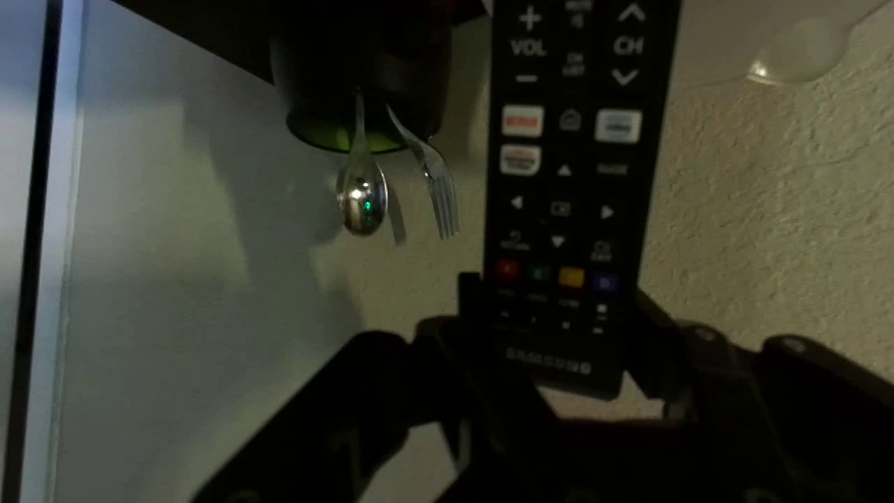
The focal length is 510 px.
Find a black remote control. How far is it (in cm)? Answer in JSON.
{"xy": [582, 49], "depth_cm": 12.0}
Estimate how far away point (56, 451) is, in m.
0.612
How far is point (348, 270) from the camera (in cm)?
40.6
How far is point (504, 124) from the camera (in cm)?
13.3
